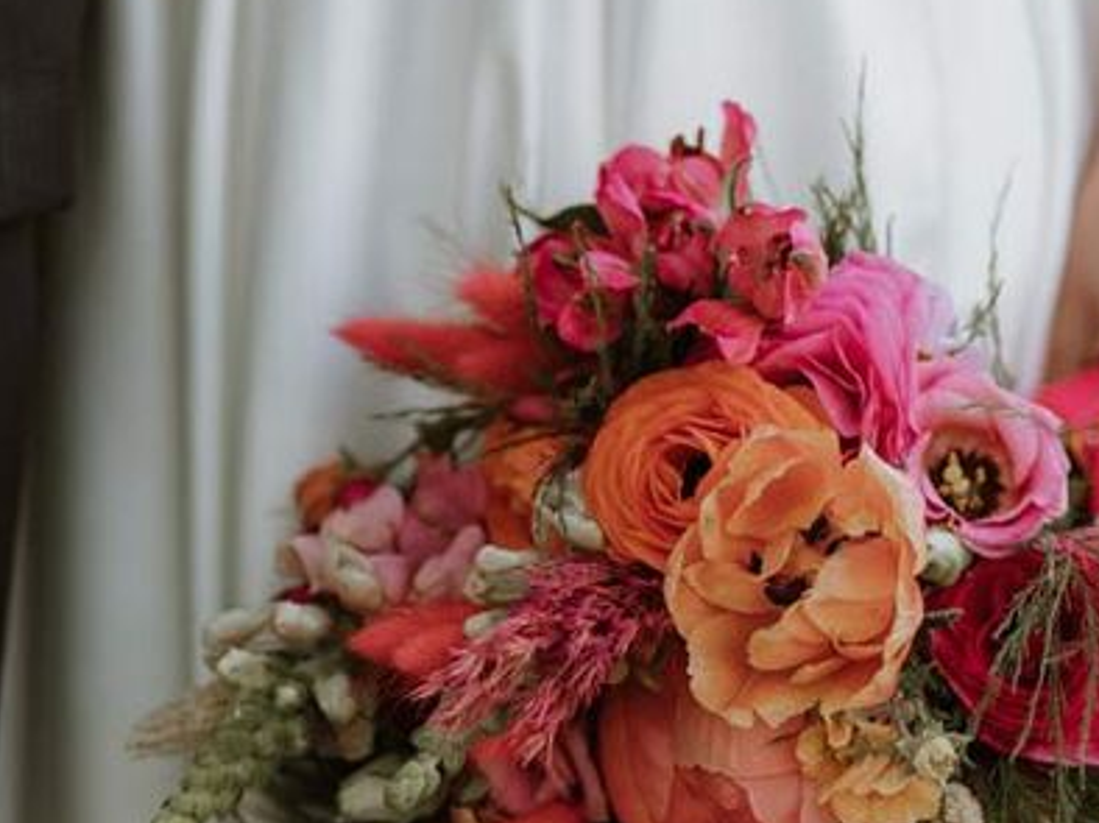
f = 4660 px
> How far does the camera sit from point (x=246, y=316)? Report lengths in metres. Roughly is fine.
Approx. 1.3 m.
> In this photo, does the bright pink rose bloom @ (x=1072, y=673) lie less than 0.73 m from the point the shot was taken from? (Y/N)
N.
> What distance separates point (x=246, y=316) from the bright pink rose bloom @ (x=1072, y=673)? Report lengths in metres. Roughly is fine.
Approx. 0.3 m.
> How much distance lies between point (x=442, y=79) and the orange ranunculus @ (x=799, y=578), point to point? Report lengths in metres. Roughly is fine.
Approx. 0.2 m.
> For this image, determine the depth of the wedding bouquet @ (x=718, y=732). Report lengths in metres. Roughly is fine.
Approx. 1.2 m.
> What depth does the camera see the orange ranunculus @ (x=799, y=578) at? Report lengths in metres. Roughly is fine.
Approx. 1.2 m.
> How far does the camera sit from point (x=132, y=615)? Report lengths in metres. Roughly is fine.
Approx. 1.4 m.
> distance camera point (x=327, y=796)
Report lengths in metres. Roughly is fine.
Approx. 1.3 m.
